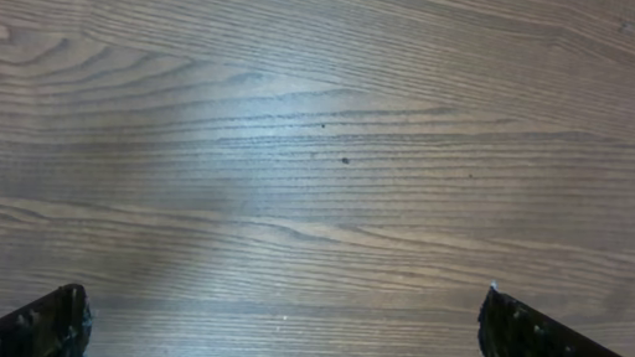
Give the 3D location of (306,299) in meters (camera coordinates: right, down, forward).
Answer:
(-0.010, 0.106, 0.355)

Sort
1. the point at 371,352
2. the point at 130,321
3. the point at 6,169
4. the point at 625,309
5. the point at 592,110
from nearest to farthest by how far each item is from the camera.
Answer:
the point at 6,169
the point at 130,321
the point at 371,352
the point at 592,110
the point at 625,309

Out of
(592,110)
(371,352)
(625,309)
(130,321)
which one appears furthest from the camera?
(625,309)

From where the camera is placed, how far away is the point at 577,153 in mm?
438

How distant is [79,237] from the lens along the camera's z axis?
29.6cm

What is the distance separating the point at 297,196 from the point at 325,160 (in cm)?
4.0

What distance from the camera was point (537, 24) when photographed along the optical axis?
1.356ft

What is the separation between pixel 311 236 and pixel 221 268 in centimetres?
8.1

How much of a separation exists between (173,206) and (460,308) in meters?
0.289

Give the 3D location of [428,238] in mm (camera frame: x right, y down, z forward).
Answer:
(104, 57, 389)

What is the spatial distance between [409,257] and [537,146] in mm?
177

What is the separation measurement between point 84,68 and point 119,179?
87 mm

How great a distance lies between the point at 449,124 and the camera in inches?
15.31

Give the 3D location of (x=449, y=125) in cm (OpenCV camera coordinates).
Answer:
(12.4, -5.0, 38.9)

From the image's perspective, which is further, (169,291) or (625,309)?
(625,309)

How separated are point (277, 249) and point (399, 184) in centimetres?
12.7

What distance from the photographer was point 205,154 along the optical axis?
1.053ft

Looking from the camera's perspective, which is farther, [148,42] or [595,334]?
[595,334]

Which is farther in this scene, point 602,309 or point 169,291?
point 602,309

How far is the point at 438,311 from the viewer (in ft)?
1.303

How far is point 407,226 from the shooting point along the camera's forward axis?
0.381m

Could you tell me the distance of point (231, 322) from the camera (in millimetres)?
336

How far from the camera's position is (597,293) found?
45.7 centimetres
